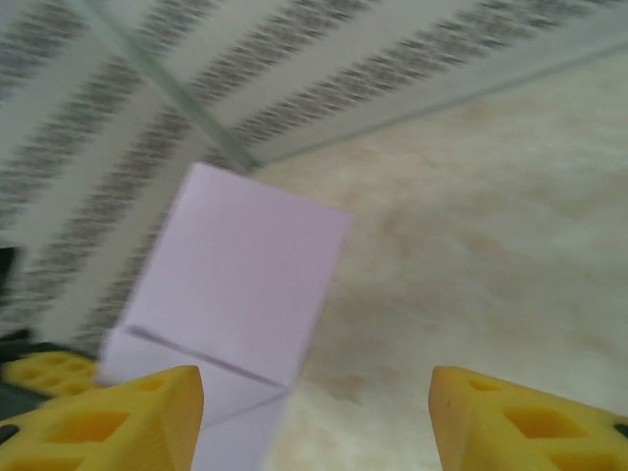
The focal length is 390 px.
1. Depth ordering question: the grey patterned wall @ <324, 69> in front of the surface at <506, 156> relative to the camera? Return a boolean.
false
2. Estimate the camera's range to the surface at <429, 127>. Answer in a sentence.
In camera coordinates, the surface at <429, 127> has a depth of 0.576 m.
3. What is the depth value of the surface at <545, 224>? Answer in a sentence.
The image puts the surface at <545, 224> at a depth of 0.356 m.
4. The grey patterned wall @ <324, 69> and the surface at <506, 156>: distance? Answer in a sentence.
The 3D distance between the grey patterned wall @ <324, 69> and the surface at <506, 156> comes to 0.371 m.
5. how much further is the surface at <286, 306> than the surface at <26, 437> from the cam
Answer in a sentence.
The distance from the camera to the surface at <286, 306> minus the distance to the surface at <26, 437> comes out to 0.143 m.
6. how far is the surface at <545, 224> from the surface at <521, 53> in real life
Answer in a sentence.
The surface at <521, 53> and the surface at <545, 224> are 0.285 m apart.
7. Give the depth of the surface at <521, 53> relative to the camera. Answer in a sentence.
From where the picture was taken, the surface at <521, 53> is about 0.508 m away.
